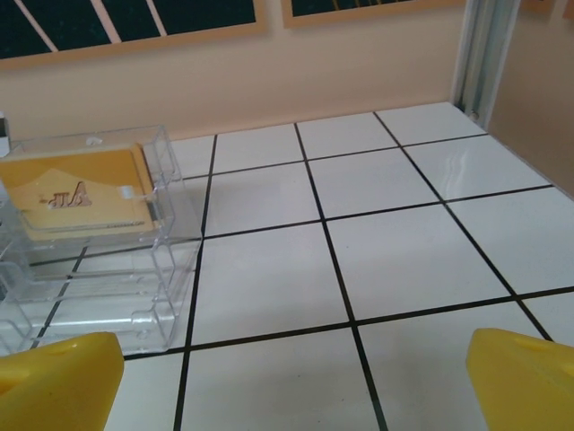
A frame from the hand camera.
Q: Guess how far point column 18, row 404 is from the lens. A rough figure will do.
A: 6 cm
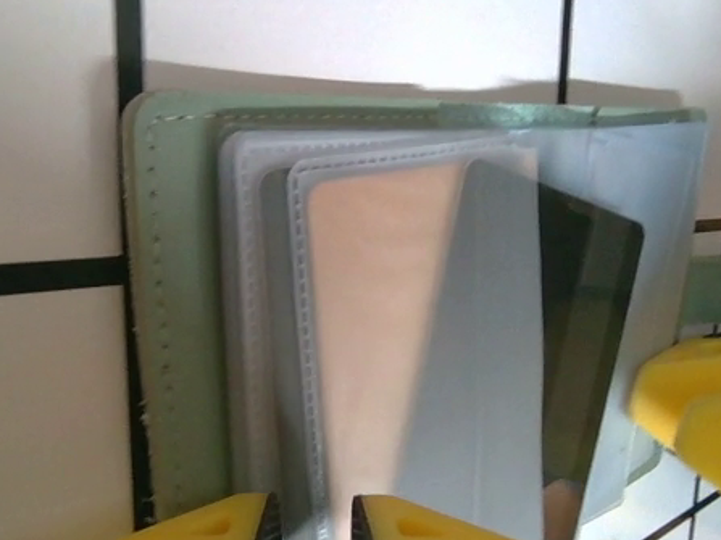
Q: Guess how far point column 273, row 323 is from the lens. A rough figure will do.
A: 9 cm
